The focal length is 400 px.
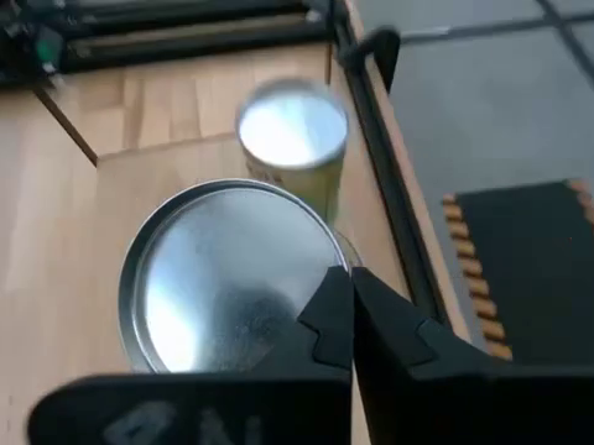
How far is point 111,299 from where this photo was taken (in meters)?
0.290

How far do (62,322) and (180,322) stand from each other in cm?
25.5

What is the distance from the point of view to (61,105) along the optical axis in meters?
0.435

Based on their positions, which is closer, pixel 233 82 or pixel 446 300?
pixel 446 300

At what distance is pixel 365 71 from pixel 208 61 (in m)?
0.180

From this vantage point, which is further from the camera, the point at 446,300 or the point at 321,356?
the point at 446,300

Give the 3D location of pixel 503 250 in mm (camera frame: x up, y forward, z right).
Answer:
(-79, 1106, 585)

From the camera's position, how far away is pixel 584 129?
1.306m

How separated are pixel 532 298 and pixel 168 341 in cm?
115.1

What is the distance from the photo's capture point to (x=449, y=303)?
311 millimetres

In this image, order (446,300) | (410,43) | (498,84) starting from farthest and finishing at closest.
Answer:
(410,43) → (498,84) → (446,300)

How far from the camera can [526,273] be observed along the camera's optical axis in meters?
1.074

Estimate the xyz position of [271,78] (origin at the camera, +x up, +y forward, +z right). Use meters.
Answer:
(0.160, 0.444, -0.028)

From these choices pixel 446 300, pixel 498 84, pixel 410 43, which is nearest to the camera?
pixel 446 300

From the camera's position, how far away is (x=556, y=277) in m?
1.066

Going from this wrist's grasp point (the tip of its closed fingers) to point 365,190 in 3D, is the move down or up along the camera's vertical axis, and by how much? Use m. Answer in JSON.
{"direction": "up", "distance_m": 0.047}

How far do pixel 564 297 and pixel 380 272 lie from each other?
982 mm

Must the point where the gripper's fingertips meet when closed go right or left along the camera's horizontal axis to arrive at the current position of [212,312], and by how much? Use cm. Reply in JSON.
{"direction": "left", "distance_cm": 4.3}

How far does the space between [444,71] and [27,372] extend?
1500mm

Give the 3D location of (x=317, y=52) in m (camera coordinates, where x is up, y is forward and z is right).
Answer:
(0.197, 0.461, 0.024)

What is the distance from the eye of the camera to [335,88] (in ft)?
1.407

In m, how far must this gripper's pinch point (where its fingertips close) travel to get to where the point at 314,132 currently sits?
0.147

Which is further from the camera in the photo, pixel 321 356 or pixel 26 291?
pixel 26 291

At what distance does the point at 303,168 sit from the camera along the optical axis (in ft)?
0.746

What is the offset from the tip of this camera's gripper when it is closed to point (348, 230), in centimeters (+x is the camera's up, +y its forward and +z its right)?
(1.2, 20.1, 2.5)

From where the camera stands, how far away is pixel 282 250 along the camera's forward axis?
0.418 feet

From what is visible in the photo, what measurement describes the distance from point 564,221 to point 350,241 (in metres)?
1.117
